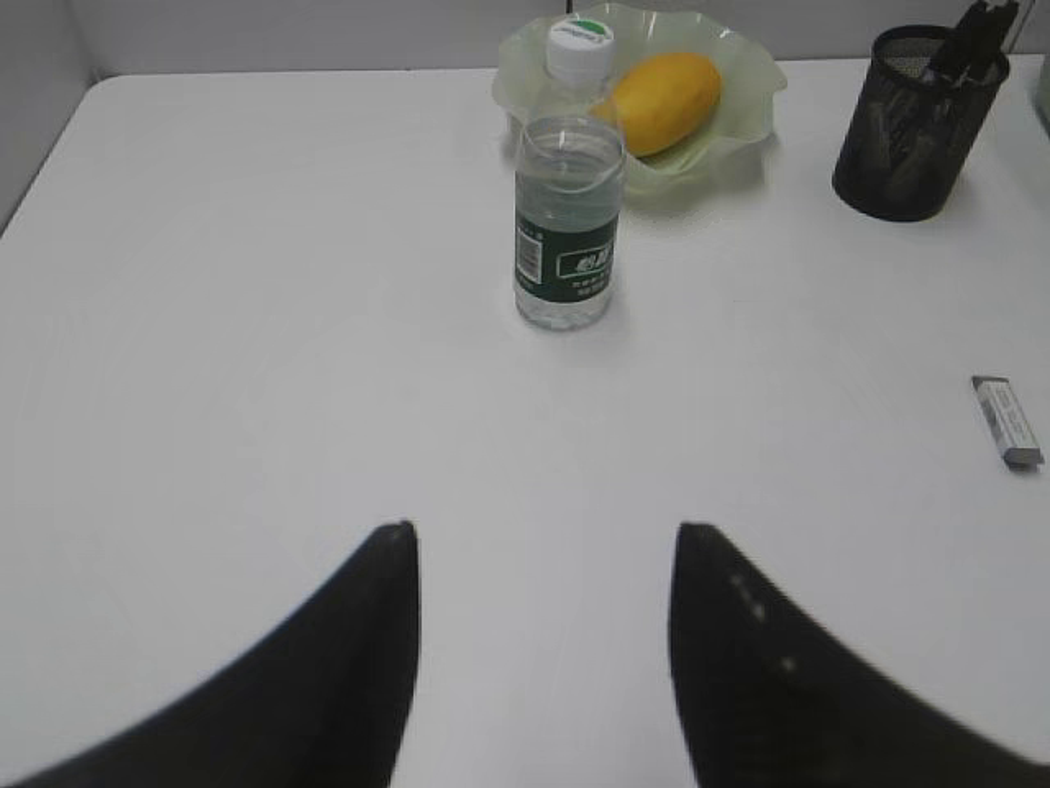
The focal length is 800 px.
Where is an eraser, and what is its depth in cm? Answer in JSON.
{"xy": [1004, 421], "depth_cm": 43.1}
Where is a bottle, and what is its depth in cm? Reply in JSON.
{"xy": [570, 215], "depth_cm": 42.1}
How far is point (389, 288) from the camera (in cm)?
50.7
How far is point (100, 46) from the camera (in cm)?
66.3
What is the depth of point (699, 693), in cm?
10.2
